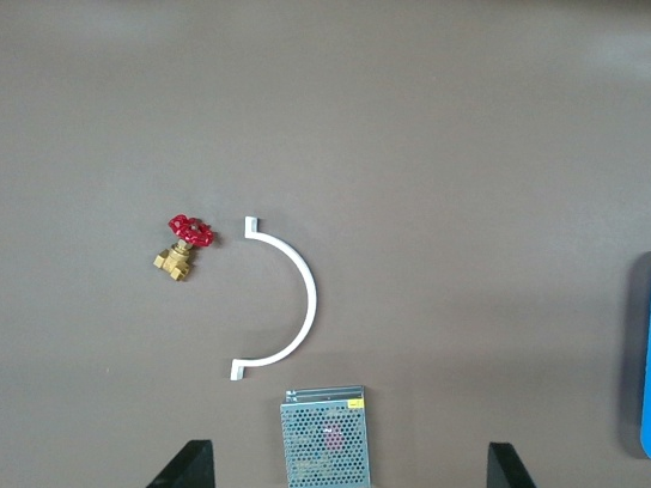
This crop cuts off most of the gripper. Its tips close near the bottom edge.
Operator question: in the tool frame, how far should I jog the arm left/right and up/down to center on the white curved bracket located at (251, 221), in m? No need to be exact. 0.14 metres left, 0.11 metres up
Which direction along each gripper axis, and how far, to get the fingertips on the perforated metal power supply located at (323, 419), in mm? 56 millimetres left, 121 millimetres down, 372 millimetres forward
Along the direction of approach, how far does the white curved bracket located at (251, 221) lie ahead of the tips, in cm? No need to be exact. 39 centimetres
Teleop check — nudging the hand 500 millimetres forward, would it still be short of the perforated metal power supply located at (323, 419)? no
